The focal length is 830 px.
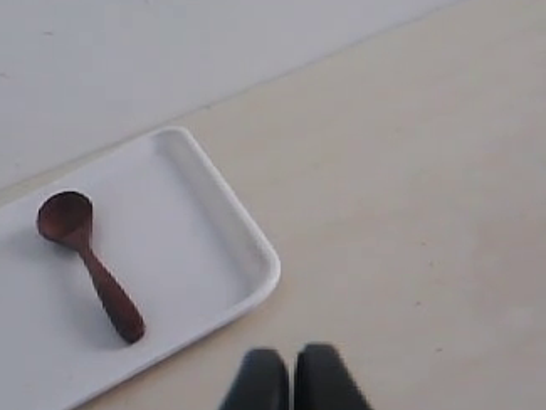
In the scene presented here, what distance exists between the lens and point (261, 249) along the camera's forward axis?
1.573ft

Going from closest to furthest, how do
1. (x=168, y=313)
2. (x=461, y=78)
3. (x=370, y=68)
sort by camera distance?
(x=168, y=313)
(x=461, y=78)
(x=370, y=68)

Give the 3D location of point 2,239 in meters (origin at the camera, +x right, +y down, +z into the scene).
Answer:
(-0.200, 0.025, 0.620)

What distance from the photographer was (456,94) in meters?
0.563

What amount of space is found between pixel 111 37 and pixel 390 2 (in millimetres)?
228

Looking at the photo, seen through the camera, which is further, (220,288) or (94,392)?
(220,288)

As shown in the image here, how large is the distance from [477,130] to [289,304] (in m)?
0.173

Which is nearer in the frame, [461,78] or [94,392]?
[94,392]

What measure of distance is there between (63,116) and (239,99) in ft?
0.473

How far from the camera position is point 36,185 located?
683 millimetres

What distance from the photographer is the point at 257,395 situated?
0.101 metres

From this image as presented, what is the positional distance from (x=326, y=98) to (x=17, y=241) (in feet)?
0.825

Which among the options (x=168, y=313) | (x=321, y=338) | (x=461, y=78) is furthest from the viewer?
(x=461, y=78)

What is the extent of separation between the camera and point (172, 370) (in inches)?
17.19

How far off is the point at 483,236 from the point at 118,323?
0.208 m

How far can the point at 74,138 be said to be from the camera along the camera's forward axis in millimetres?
690

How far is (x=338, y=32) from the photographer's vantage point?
0.684 metres

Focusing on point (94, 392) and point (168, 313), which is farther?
point (168, 313)

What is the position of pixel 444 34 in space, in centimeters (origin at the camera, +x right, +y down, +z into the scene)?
(13.4, -13.4, 64.3)

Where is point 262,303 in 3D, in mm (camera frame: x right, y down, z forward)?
(-5, 54, 454)

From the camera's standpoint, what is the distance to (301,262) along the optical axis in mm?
471

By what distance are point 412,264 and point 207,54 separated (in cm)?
31.1

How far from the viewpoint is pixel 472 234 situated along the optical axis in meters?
0.438
